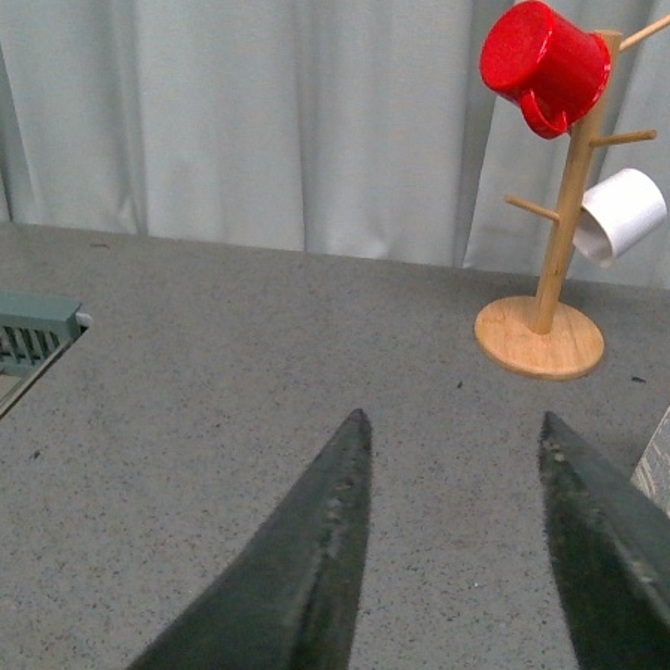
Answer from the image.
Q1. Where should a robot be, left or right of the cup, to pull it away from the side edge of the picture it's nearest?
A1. Left.

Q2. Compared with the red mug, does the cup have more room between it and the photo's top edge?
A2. Yes.

